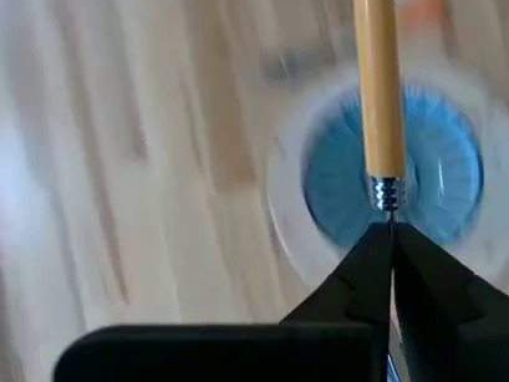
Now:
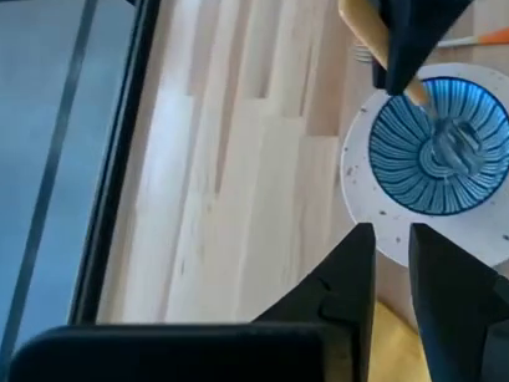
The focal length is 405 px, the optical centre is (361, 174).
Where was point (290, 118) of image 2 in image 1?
[187, 178]
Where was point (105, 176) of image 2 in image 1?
out of view
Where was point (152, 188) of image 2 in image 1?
[29, 318]
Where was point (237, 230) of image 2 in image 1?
hidden
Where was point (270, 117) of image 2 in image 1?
[161, 183]
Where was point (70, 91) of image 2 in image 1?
out of view
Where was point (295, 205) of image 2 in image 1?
[231, 285]
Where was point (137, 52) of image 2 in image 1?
out of view
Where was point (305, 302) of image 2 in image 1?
on the gripper
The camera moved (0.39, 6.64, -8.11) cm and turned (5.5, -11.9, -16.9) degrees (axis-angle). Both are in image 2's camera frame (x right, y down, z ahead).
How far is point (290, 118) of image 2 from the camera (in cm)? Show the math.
Match in image 1: (187, 178)
Lens distortion: small
With the camera's turn undone = (187, 178) rotated by (-5.5, 11.9, 16.9) degrees = (279, 179)
Shift in y = 179 − 118 = 61 px
Pixels from centre = 179 − 174 = 5 px
Depth = (focal length × move down − pixels from centre × move ahead) / shift = (405 × 6.64 − 5 × (-8.11)) / 61 = (2689.2 − (-40.55)) / 61 = 2729.75 / 61 = 44.8 cm
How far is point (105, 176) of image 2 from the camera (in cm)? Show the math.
Match in image 1: out of view, so can't triangulate
Depth by eye ≈ 48.7 cm
